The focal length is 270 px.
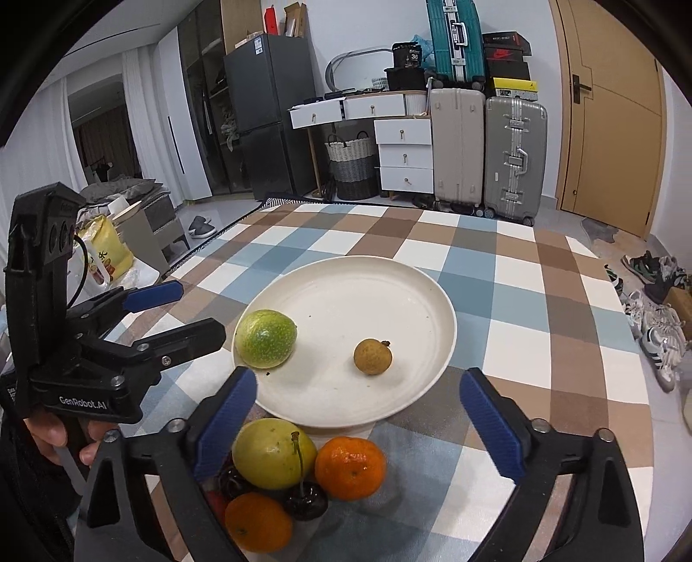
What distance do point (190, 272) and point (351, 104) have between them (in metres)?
1.43

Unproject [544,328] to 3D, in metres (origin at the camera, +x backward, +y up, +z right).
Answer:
(-0.206, -0.028, 0.175)

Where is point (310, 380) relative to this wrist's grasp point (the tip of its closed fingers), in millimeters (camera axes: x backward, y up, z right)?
(-72, -28, -39)

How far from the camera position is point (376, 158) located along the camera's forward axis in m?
1.61

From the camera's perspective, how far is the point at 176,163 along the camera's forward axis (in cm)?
234.6

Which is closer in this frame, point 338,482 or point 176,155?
point 338,482

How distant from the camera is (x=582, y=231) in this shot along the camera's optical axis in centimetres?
120.9

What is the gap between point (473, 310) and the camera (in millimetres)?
238

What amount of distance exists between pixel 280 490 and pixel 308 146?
2.08 meters

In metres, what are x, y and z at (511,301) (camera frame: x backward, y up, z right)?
(-0.239, -0.003, 0.155)

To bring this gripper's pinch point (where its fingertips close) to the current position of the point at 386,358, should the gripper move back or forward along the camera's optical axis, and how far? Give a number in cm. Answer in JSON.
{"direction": "forward", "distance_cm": 6.1}

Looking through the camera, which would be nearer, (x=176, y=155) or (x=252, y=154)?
(x=252, y=154)

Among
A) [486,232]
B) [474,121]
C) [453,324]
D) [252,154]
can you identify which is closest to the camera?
[453,324]

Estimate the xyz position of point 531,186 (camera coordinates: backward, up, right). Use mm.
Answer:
(-1071, 580, 889)

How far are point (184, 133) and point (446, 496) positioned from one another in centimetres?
335.0

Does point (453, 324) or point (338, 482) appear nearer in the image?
point (338, 482)

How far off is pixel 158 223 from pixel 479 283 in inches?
69.96

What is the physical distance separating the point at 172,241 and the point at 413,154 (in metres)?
1.60

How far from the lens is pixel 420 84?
1107mm

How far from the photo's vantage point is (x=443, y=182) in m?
1.37

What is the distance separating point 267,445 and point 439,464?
0.345 ft

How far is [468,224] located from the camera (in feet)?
1.22

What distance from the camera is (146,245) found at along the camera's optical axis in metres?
0.94

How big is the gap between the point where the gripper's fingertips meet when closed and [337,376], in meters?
0.08

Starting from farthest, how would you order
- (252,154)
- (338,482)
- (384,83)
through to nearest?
1. (252,154)
2. (384,83)
3. (338,482)

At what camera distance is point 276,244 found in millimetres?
398

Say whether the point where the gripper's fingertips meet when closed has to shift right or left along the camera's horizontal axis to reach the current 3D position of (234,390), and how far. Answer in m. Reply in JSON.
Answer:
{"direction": "left", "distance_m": 0.046}
